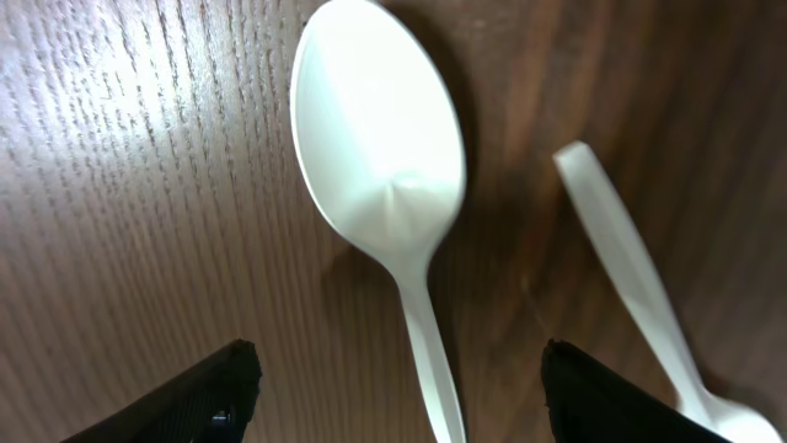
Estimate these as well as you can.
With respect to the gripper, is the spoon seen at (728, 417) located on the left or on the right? Right
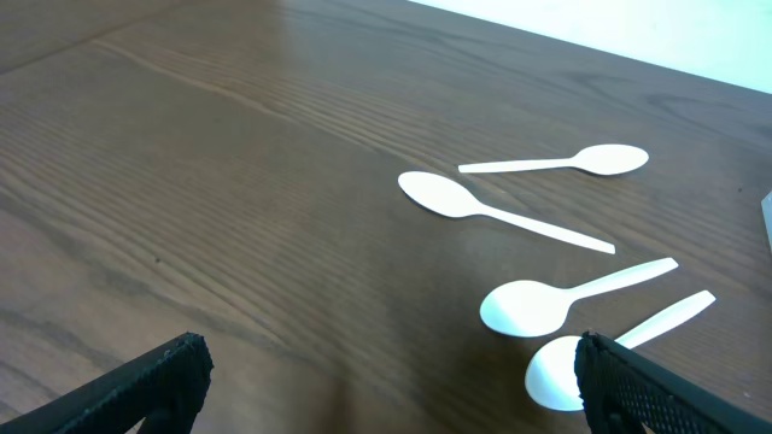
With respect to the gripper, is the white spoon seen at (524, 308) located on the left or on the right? Right
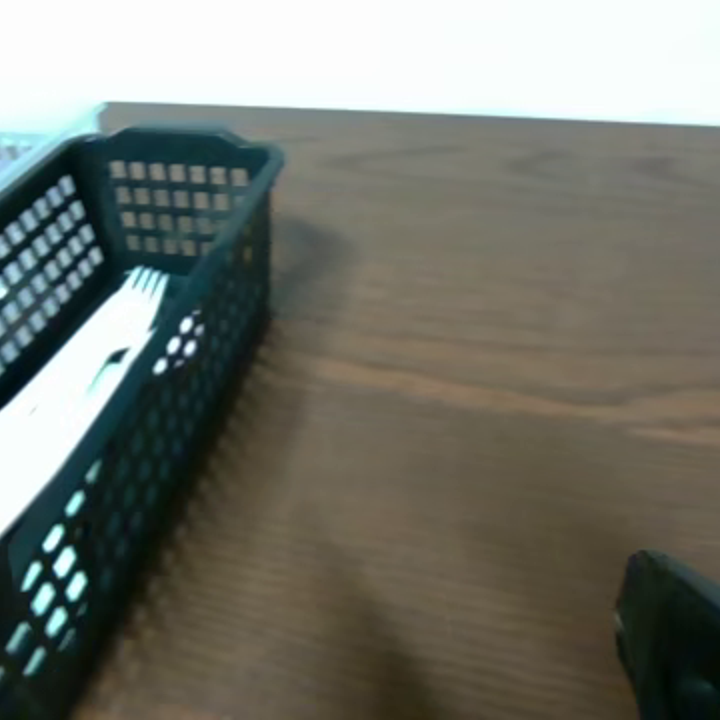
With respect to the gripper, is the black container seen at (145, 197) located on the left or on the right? Left
